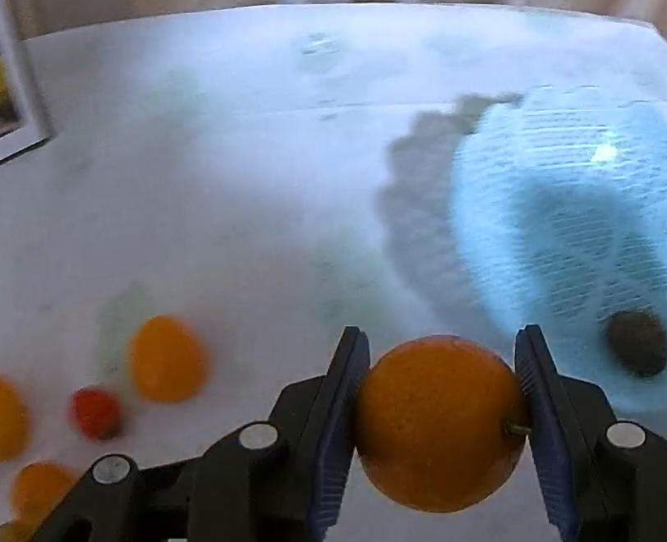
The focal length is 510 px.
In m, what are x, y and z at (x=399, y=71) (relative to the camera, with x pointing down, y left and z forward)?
(-0.153, -0.048, 0.366)

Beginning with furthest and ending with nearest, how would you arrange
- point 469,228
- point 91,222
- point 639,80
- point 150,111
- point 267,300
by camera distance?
point 639,80, point 150,111, point 91,222, point 267,300, point 469,228

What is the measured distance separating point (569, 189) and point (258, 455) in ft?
0.947

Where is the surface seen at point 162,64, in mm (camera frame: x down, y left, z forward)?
(-157, 144, 365)

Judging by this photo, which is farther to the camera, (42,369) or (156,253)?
(156,253)

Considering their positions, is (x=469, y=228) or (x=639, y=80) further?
(x=639, y=80)

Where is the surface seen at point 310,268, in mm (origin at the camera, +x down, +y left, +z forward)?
(-1, 12, 278)

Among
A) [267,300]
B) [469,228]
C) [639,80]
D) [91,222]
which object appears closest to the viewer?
[469,228]

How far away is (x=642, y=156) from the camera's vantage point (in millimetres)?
287

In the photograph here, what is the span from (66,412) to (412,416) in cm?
21.6

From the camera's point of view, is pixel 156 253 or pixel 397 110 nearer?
pixel 156 253

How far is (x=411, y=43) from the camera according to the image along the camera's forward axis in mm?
385

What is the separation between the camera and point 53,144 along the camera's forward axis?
0.326 m

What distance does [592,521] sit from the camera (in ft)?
0.195

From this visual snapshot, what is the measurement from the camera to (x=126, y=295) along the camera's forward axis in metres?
0.268

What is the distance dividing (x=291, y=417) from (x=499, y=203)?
0.736 ft

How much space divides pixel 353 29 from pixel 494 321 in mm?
267

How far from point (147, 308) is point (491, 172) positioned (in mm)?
208

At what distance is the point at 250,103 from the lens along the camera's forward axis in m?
0.344

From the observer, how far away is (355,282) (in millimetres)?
274

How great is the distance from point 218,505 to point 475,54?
0.404 m

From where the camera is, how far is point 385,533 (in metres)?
0.207

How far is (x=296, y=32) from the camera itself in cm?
37.3
